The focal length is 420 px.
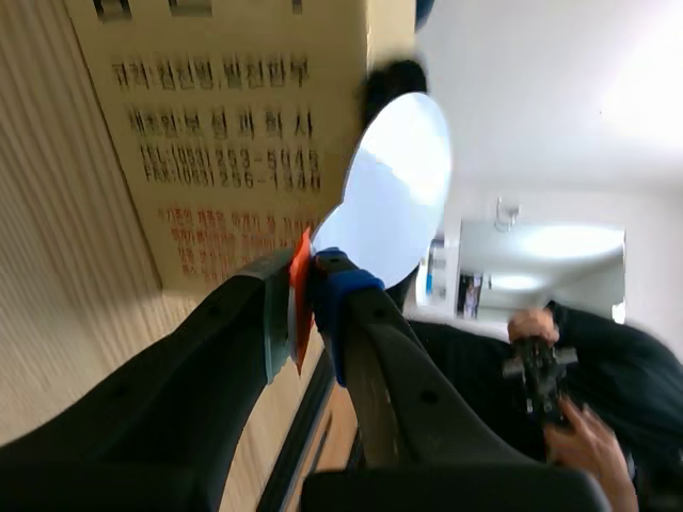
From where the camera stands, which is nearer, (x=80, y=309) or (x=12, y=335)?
(x=12, y=335)

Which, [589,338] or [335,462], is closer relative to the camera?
[335,462]

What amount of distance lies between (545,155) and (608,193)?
592 mm

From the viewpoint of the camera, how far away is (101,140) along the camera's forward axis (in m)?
0.160

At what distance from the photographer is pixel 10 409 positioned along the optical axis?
13.6 centimetres

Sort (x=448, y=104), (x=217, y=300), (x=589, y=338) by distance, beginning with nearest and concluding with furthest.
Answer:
(x=217, y=300) → (x=589, y=338) → (x=448, y=104)

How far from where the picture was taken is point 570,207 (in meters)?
2.494

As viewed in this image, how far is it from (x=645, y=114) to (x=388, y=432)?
2115 millimetres

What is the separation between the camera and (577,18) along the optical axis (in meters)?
1.300

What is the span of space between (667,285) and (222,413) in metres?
2.856

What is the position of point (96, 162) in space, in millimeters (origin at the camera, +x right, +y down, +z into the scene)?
(-97, -35, 159)

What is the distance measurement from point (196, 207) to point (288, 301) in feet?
0.258

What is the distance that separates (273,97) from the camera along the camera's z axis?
0.436ft

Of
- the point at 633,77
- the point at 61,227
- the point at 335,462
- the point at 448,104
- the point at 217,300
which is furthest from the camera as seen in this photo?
the point at 448,104

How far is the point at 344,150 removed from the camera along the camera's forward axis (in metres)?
0.135

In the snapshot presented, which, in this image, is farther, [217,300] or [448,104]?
[448,104]

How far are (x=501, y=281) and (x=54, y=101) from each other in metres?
3.020

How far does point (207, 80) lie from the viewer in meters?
0.136

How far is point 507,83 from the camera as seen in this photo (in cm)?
166.1

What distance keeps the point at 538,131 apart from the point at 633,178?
0.693 meters

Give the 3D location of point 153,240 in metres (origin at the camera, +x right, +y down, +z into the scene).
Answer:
(-0.087, -0.006, 0.185)

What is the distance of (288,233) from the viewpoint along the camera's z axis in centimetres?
15.8

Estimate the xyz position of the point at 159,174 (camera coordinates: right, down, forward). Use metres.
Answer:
(-0.074, -0.031, 0.163)
